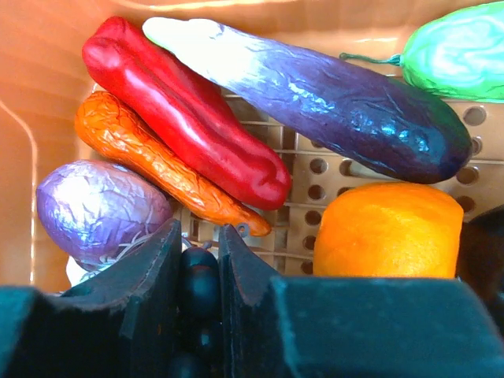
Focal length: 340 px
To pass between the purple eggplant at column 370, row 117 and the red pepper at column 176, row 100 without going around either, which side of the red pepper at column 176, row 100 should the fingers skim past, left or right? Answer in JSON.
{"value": "right"}
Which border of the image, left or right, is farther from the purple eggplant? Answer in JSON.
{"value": "left"}
